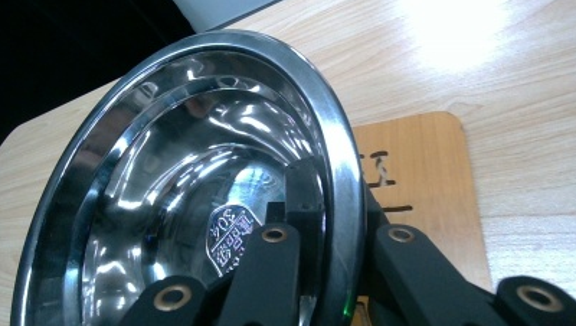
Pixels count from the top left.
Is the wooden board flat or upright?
The wooden board is lying flat on the table.
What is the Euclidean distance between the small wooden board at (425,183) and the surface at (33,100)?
1426 millimetres
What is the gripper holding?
The rim of a metal bowl
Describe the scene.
A black gripper has its fingers around the rim of a shiny, tilted metal bowl with a stamped mark on its bottom. Below is a light wood-grain table with a small orange-brown wooden board bearing dark markings.
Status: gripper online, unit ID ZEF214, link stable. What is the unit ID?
The unit ID is ZEF214.
